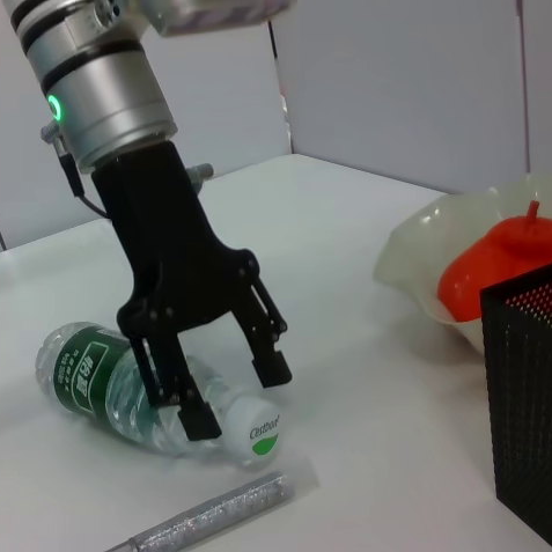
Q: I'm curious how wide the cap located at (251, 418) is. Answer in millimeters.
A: 29
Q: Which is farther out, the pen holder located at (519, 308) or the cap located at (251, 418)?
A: cap
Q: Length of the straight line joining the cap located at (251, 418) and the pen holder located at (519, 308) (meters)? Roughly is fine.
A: 0.15
